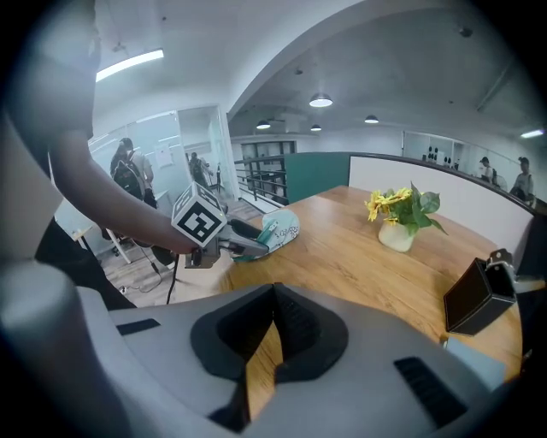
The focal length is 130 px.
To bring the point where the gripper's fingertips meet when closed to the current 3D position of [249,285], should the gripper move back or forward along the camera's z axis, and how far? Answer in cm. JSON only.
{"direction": "forward", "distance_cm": 15.9}

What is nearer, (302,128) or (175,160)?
(175,160)

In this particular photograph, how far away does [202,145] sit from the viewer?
114.12 inches

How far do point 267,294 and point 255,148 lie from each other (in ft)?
16.626

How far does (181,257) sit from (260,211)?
2.110 meters

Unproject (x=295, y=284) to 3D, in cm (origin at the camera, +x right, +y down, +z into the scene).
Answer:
(4.2, 13.4, 25.5)

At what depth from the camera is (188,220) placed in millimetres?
174

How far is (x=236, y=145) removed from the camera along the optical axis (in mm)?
3884

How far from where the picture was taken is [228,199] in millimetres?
3493

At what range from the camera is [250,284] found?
26.7 centimetres

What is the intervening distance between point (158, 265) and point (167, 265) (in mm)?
215

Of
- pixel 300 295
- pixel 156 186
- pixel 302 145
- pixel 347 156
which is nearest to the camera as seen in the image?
pixel 300 295

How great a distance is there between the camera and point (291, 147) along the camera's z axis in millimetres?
5106

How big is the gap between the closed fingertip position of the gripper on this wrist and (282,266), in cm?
20.8

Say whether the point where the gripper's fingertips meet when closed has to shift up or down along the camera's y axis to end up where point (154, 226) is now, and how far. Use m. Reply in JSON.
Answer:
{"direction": "up", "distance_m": 0.044}

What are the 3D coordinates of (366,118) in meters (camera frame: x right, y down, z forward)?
(3.306, -3.711, 3.390)

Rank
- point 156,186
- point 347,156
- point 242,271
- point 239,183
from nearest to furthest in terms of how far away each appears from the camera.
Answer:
point 242,271
point 347,156
point 156,186
point 239,183

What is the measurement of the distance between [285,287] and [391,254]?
1.146 feet

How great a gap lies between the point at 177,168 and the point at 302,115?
4921mm

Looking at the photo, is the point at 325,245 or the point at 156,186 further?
the point at 156,186

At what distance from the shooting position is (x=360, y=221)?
1.405ft

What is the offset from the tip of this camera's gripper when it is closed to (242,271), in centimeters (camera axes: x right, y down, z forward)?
(-7.4, 7.2, 19.6)

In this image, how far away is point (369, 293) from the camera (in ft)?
0.667

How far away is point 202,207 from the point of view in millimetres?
176

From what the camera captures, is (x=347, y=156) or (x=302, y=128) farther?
(x=302, y=128)

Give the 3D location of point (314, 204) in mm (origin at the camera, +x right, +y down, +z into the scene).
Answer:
(188, -80, 608)

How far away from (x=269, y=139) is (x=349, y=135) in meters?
3.275
